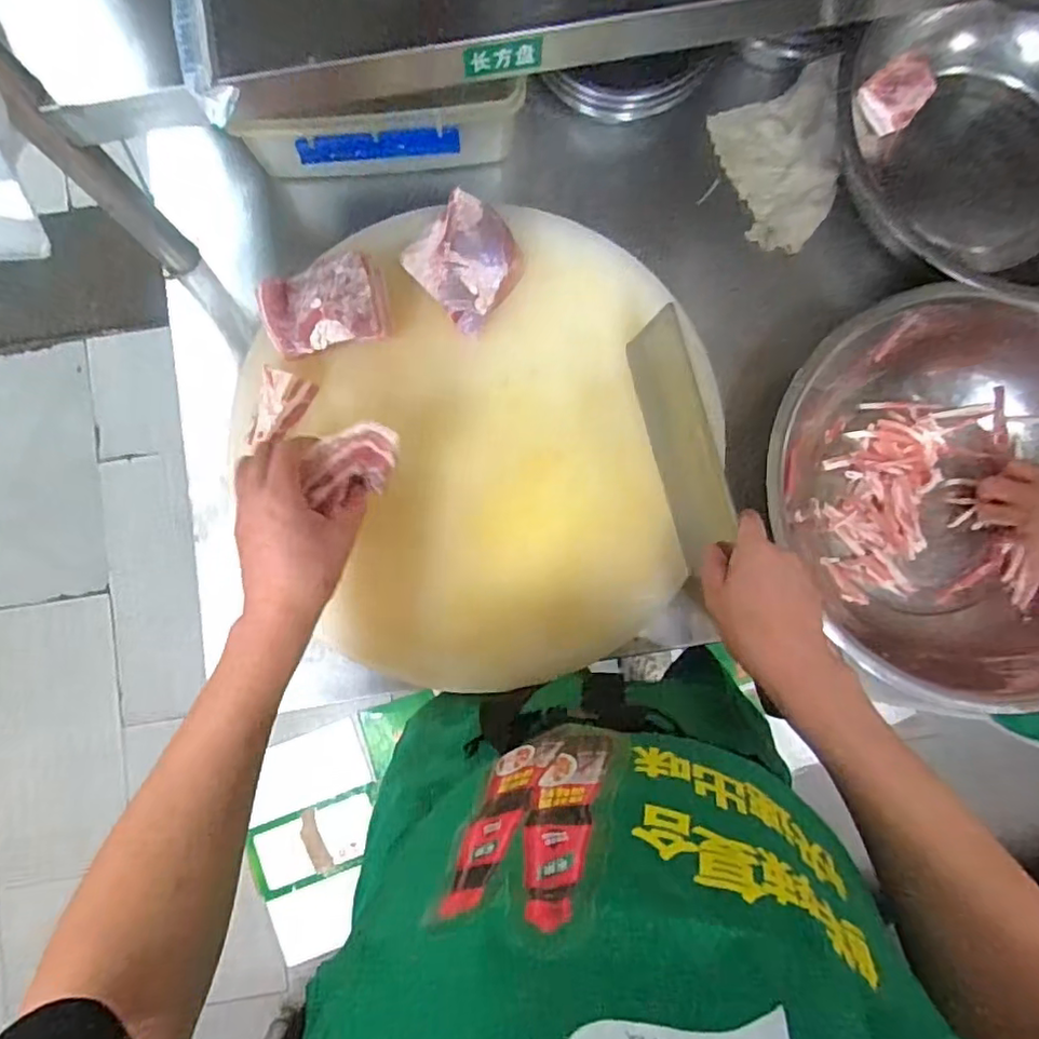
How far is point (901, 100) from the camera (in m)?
0.69
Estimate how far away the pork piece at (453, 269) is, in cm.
60.3
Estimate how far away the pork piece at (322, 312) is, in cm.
58.9
